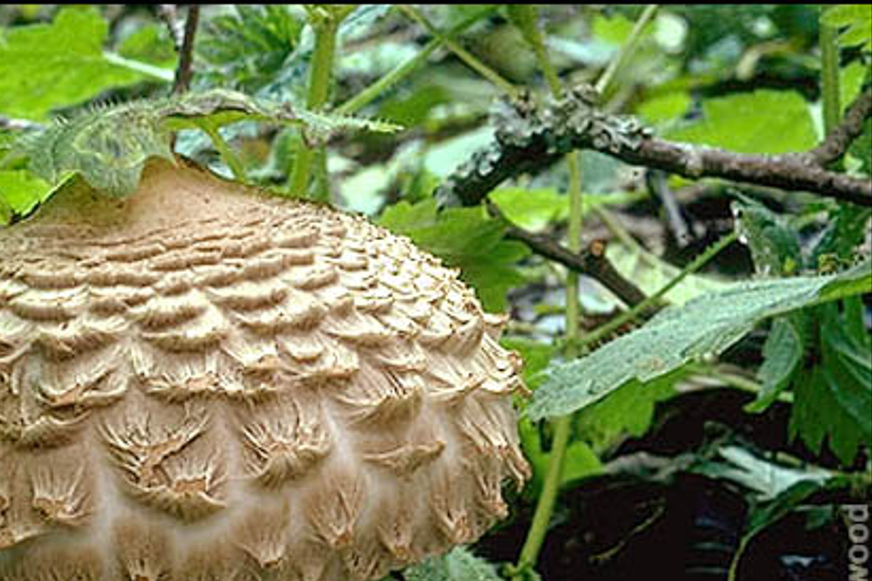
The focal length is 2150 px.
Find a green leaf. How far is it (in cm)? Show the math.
Position in the image: (153, 128)
Edge pixels: (26, 153), (391, 128)
Size in pixels = sqrt((391 - 26)^2 + (153 - 128)^2) = 366 px
Physical size ≈ 5.7 cm
Distance from the camera = focal length * physical size / size in pixels = 2150 * 5.7 / 366 = 33.5 cm
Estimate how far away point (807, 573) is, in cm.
47.2
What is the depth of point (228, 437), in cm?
31.6
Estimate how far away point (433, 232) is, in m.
0.42
